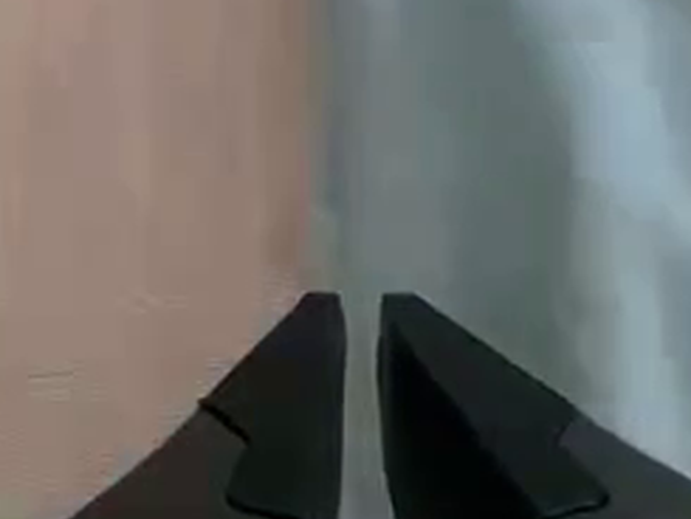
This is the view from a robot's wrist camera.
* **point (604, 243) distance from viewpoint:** 134 millimetres.
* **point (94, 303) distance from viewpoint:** 153 millimetres.
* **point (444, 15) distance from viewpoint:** 156 millimetres.
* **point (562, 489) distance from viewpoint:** 64 millimetres.
